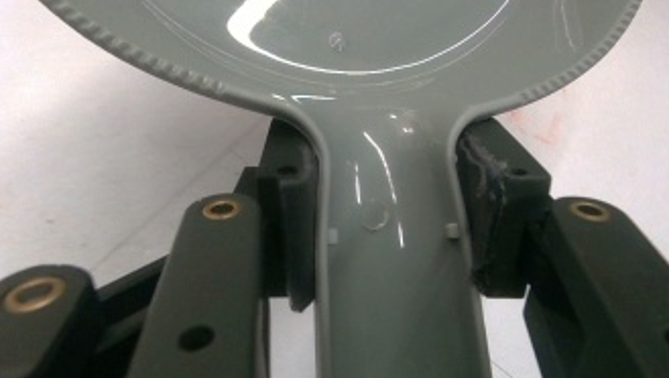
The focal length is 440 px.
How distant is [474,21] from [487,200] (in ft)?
0.24

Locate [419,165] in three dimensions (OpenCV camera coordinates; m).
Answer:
(0.019, -0.005, 0.098)

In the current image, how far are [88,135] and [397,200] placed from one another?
0.16 meters

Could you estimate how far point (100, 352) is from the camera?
6.5 centimetres

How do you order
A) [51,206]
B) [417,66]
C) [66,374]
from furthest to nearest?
[51,206]
[417,66]
[66,374]

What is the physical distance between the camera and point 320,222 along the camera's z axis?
90mm

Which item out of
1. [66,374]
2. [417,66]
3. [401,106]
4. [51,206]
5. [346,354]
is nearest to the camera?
[66,374]

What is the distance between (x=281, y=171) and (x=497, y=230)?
4.3 cm

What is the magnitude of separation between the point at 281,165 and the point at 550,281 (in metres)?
0.05

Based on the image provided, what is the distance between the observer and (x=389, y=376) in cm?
8.3

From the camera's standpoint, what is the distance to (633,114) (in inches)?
9.69

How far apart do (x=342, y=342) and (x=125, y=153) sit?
0.15m

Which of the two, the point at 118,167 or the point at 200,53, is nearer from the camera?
the point at 200,53

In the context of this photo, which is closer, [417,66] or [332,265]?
[332,265]

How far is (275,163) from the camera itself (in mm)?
88

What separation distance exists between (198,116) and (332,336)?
15.1 centimetres

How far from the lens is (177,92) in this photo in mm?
213

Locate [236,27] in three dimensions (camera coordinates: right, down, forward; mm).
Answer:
(-27, -44, 121)

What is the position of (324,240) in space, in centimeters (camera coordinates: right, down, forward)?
(-0.2, 1.0, 9.0)

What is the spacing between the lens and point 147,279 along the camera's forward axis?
7.8 cm

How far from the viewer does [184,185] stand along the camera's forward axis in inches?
7.59

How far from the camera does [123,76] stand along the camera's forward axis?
212 millimetres

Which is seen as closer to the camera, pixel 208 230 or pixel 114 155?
pixel 208 230
